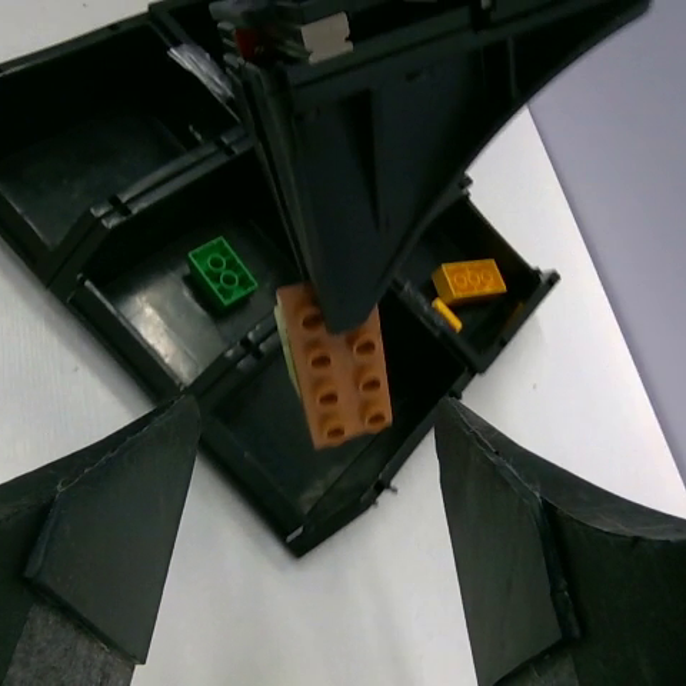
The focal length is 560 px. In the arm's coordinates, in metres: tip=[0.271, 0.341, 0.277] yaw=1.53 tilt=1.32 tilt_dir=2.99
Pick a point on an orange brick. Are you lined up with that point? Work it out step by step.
Orange brick: at (340, 370)
Spot straight below the gripper: (178, 517)
Error right in the picture ≈ 0.020 m
Error up in the picture ≈ 0.025 m
Picture right, in the arm's axes = (cos(yaw), sin(yaw)) = (cos(1.53), sin(1.53)) = (0.041, 0.999)
Picture up, in the arm's axes = (-sin(yaw), cos(yaw)) = (-0.999, 0.041)
Move = error right × picture right + error up × picture up = 0.020 × (0.041, 0.999) + 0.025 × (-0.999, 0.041) = (-0.024, 0.021) m
Target = tip + move = (0.271, 0.341) + (-0.024, 0.021) = (0.247, 0.362) m
Length of the move = √((-0.024)² + 0.021²) = 0.032 m
Lined up (within 0.02 m)? 0.032 ≥ 0.02, so no
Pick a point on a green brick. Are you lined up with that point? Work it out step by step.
Green brick: at (226, 282)
Spot straight below the gripper: (178, 517)
Error right in the picture ≈ 0.013 m
Error up in the picture ≈ 0.170 m
Picture right, in the arm's axes = (cos(yaw), sin(yaw)) = (cos(1.53), sin(1.53)) = (0.041, 0.999)
Picture up, in the arm's axes = (-sin(yaw), cos(yaw)) = (-0.999, 0.041)
Move = error right × picture right + error up × picture up = 0.013 × (0.041, 0.999) + 0.170 × (-0.999, 0.041) = (-0.169, 0.020) m
Target = tip + move = (0.271, 0.341) + (-0.169, 0.020) = (0.102, 0.361) m
Length of the move = √((-0.169)² + 0.020²) = 0.170 m
Lined up (within 0.02 m)? 0.170 ≥ 0.02, so no
